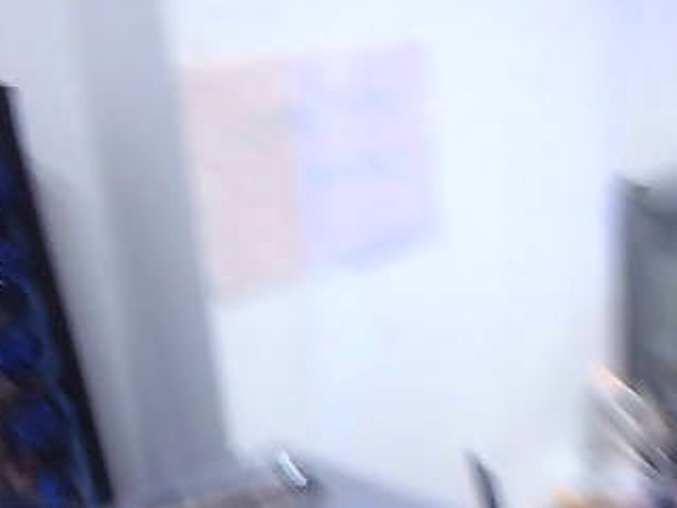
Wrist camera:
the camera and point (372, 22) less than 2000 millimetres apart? Yes
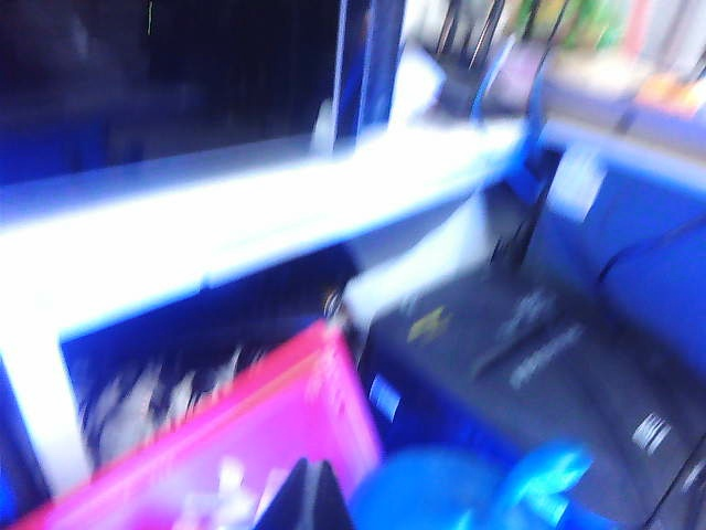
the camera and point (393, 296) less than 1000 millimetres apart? Yes
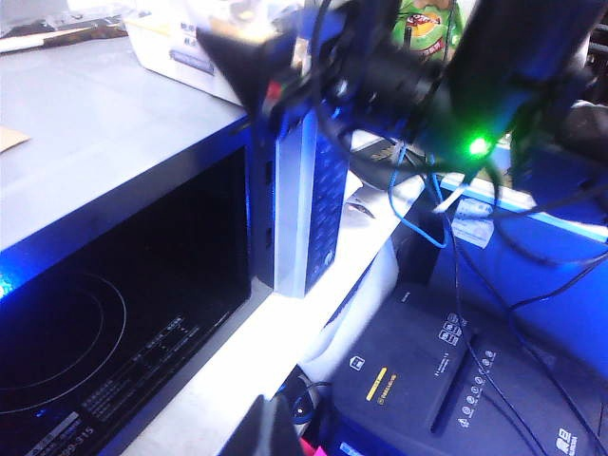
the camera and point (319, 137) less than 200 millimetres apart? No
